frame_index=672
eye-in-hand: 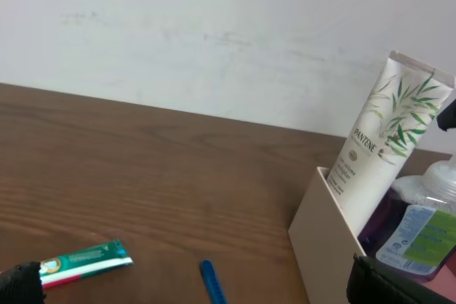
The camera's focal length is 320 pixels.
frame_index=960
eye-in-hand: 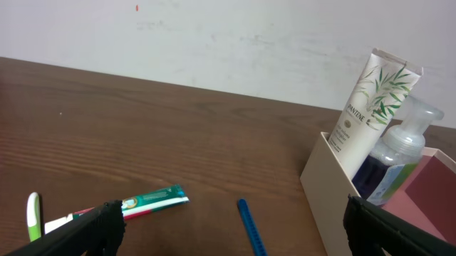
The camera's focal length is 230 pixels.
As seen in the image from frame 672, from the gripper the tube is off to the right.
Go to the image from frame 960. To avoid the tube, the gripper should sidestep left.
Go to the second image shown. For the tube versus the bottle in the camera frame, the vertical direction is up.
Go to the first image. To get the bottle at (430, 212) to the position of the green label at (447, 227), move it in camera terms 17 mm right, 13 mm down and 1 mm forward.
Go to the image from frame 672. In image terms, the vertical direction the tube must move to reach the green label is down.
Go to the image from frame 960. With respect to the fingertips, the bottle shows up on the right side of the frame.
